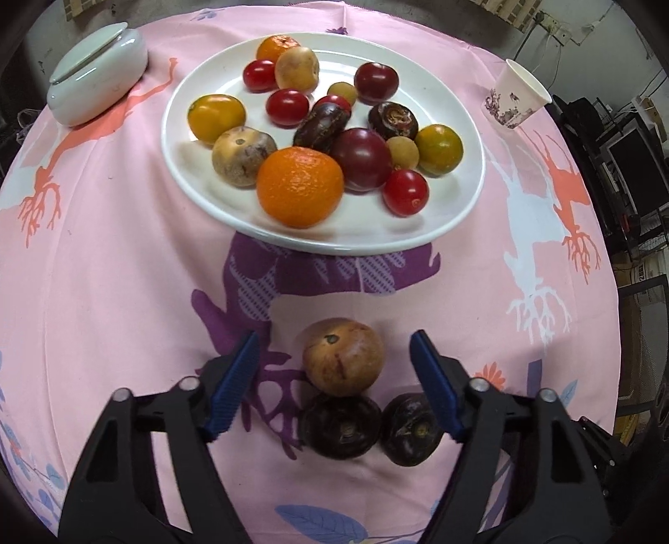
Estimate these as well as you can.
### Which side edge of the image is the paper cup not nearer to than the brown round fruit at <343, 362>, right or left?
left

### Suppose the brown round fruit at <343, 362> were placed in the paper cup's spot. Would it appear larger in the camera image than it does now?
no

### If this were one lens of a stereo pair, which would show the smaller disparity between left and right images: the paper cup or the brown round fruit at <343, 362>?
the paper cup

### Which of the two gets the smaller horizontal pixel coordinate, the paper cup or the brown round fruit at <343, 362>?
the brown round fruit

